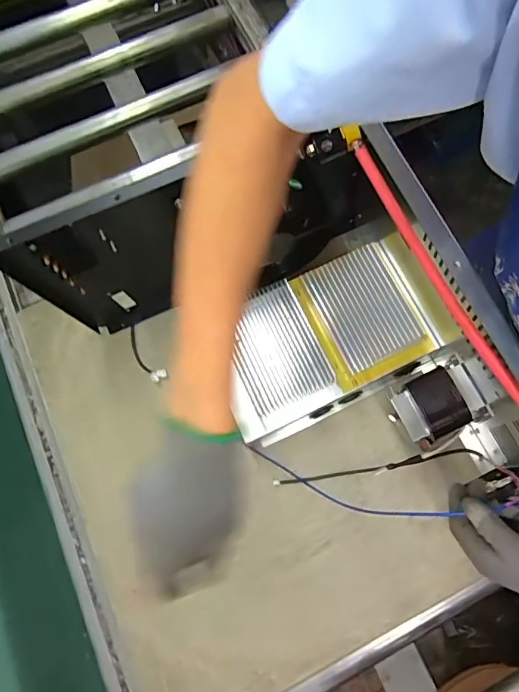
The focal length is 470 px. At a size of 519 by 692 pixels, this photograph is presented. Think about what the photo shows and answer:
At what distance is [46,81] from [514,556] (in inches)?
46.33

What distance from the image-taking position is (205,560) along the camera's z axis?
1.253ft

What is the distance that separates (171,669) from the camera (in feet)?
2.191

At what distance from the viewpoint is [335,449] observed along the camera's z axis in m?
0.710

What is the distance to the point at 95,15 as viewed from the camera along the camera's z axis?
1.105m

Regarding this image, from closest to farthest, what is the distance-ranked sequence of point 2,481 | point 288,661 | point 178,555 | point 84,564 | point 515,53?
1. point 515,53
2. point 178,555
3. point 288,661
4. point 84,564
5. point 2,481

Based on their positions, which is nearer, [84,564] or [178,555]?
[178,555]

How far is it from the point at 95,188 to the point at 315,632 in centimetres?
82.4

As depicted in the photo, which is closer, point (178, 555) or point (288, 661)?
point (178, 555)

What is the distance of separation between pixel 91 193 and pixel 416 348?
0.645 metres

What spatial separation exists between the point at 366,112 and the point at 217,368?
20.0 cm

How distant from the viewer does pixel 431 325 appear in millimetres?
662

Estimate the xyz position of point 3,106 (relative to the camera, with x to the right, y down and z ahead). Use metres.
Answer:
(-0.511, -0.490, 1.046)

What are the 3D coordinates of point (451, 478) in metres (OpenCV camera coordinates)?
(0.293, 0.201, 0.667)

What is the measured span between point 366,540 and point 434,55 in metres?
0.623

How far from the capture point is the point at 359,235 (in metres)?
0.815

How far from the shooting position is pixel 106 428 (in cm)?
74.8

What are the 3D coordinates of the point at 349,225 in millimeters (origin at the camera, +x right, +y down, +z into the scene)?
(168, -214, 820)

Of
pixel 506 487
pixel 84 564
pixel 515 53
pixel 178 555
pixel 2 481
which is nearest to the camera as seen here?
pixel 515 53

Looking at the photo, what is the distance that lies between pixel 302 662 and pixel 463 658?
69.0 centimetres

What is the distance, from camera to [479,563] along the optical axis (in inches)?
17.84

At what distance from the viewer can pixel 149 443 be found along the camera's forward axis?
0.752 meters
